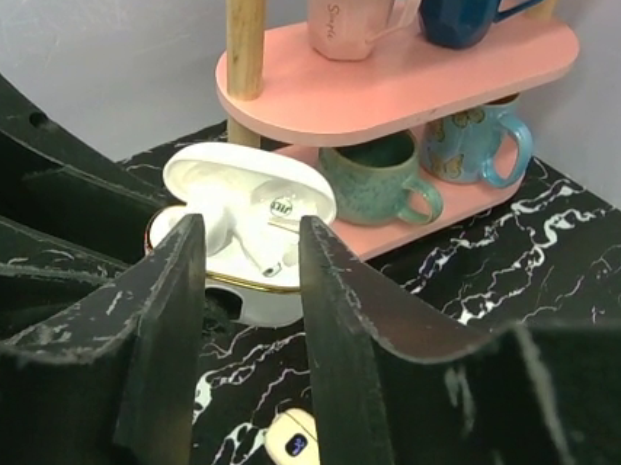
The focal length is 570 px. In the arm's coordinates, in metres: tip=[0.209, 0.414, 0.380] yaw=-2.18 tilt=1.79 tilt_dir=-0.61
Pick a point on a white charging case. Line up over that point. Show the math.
White charging case: at (246, 179)
Going straight down, the gripper lands at: (247, 306)
Error right in the image ≈ -0.001 m
Error up in the image ≈ 0.025 m
Image right, in the arm's axes = (cos(yaw), sin(yaw)) = (cos(-2.18), sin(-2.18)) = (-0.572, -0.820)
Image up, in the arm's axes = (-sin(yaw), cos(yaw)) = (0.820, -0.572)
Move = error right × image right + error up × image up = -0.001 × (-0.572, -0.820) + 0.025 × (0.820, -0.572) = (0.021, -0.013) m
Target = tip + move = (0.209, 0.414) + (0.021, -0.013) = (0.230, 0.401) m
Distance to move = √(0.021² + (-0.013)²) = 0.025 m
Lined up already (within 0.02 m)? 0.025 ≥ 0.02, so no
